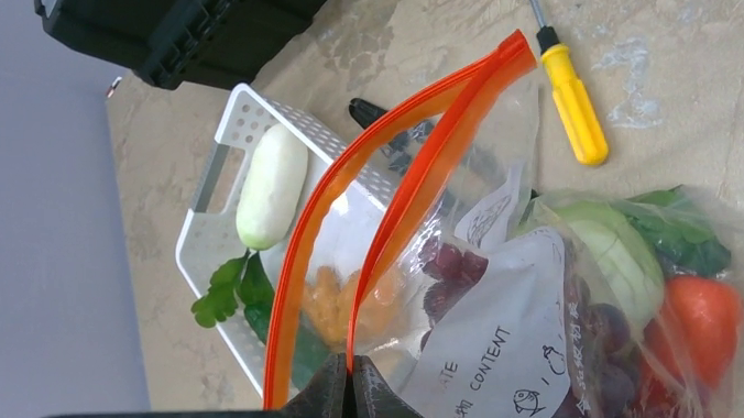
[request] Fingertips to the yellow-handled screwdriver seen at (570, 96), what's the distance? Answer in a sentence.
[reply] The gap between the jaw tips and the yellow-handled screwdriver seen at (570, 96) is about 24.6 cm.
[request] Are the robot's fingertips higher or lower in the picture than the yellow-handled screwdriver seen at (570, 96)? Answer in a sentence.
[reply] The robot's fingertips are lower in the picture.
